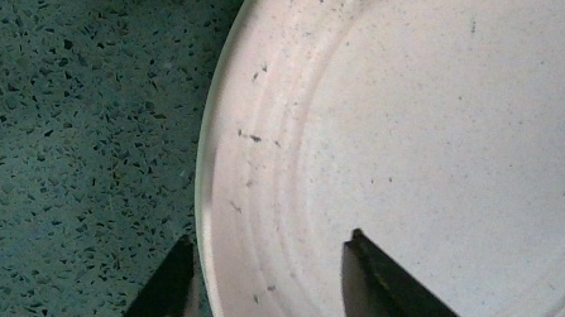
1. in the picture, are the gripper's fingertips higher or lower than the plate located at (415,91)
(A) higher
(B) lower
B
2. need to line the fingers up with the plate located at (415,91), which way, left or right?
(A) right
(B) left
A
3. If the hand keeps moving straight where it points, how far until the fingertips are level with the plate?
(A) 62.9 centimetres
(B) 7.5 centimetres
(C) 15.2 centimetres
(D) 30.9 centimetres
B
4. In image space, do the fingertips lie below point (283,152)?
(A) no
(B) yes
B
